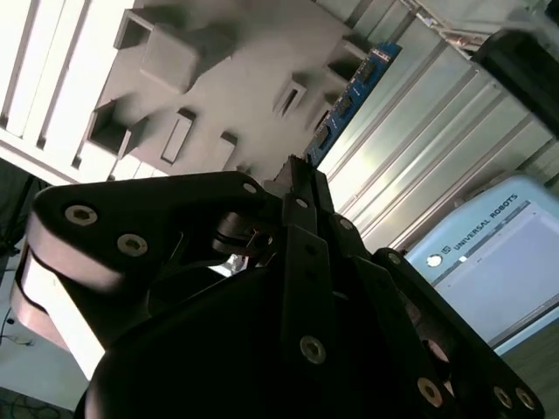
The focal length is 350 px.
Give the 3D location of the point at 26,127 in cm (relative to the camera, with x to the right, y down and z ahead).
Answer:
(-26.6, -8.3, 36.2)

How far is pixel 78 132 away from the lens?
0.362 m

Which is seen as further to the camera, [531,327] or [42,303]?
[531,327]

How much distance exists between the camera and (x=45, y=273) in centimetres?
7.3

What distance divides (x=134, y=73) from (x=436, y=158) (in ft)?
1.021

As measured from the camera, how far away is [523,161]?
0.358 meters

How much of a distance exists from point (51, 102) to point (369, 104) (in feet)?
1.046

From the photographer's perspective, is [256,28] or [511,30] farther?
[256,28]

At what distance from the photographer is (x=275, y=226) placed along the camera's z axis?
11.4 centimetres

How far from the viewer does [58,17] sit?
307 millimetres

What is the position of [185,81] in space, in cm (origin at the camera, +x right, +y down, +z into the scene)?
(-5.1, -6.9, 19.1)

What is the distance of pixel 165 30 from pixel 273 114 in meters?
0.166

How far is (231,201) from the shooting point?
10.7cm

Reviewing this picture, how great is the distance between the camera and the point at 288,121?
13.41 inches

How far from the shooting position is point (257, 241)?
0.113m

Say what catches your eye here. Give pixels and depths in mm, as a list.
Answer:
- ram [353, 92]: 158 mm

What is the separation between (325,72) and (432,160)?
14.7cm

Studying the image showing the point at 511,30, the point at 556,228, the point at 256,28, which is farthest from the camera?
the point at 556,228
